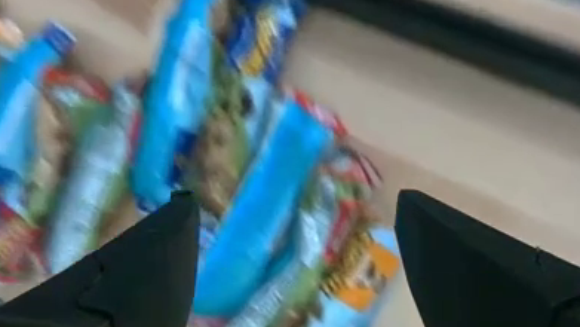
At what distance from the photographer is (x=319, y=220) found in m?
0.223

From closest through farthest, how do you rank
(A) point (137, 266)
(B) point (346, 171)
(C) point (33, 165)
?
(A) point (137, 266) → (B) point (346, 171) → (C) point (33, 165)

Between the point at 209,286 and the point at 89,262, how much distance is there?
171 millimetres

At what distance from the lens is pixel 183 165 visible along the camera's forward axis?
241 mm

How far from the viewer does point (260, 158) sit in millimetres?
232

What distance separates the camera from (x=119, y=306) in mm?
60

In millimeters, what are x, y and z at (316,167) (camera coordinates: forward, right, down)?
(228, 12, 1)

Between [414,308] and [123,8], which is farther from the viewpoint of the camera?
[123,8]

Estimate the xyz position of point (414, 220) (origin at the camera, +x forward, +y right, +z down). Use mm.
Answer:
(100, 25, 11)

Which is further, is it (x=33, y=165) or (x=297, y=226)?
(x=33, y=165)

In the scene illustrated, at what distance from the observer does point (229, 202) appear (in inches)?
9.15

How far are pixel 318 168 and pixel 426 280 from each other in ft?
0.436

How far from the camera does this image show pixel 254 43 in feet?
0.766

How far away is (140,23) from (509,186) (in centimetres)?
20.9

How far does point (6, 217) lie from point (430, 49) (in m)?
0.244

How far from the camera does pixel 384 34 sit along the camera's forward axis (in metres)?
0.238

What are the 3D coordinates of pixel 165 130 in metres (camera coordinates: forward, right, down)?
(0.240, -0.063, -0.017)

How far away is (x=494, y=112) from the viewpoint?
0.228 m

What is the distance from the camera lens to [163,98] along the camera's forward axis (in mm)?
239

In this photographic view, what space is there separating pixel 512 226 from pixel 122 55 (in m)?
0.220

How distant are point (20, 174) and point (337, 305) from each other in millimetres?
185

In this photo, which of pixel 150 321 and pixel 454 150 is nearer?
pixel 150 321

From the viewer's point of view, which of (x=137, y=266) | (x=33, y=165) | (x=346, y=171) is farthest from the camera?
(x=33, y=165)
